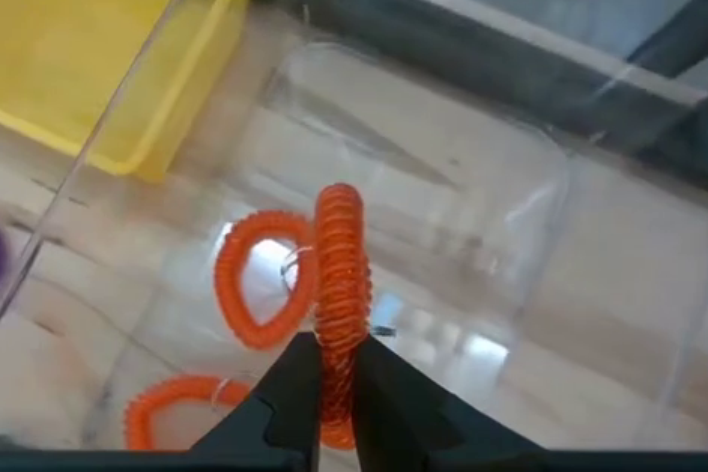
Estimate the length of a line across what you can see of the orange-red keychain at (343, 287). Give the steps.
Real size ≈ 5.7 cm
Edges: (343, 184), (343, 448)
Size in pixels = 448 − 184 = 264 px
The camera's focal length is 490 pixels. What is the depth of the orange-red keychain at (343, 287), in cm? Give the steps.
Distance = focal length × real size ÷ size in pixels = 490 × 5.7 ÷ 264 = 10.6 cm
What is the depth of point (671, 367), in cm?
20.0
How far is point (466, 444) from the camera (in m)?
0.060
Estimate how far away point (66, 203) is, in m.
0.222
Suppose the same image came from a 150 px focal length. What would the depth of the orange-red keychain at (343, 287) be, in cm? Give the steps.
Distance = focal length × real size ÷ size in pixels = 150 × 5.7 ÷ 264 = 3.2 cm
